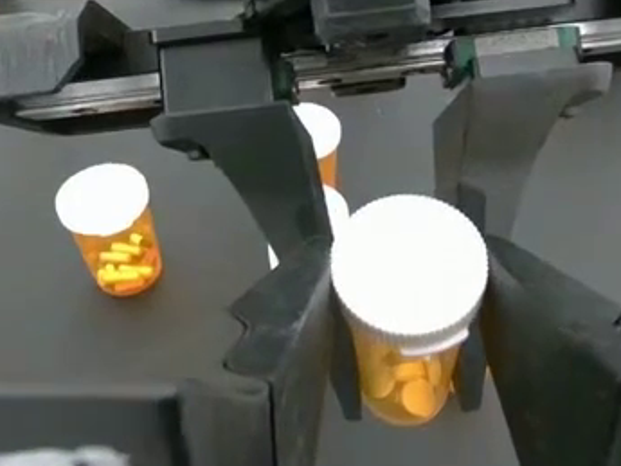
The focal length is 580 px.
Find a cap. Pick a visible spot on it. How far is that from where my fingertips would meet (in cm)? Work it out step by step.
Where the fingertips would meet: at (401, 257), depth ≈ 10.9 cm
Cap: at (407, 254), depth ≈ 9.5 cm
Forward = object depth - fingertip depth = 9.5 - 10.9 = -1.4 cm
Right of the fingertips ≈ 0.0 cm
Down from the fingertips ≈ -0.3 cm
Straight-line distance = √(forward² + right² + down²) = √((-1.4)² + 0.0² + (-0.3)²) = 1.4 cm
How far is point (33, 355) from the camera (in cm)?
30.6
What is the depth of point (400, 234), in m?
0.097
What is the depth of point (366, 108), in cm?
46.1
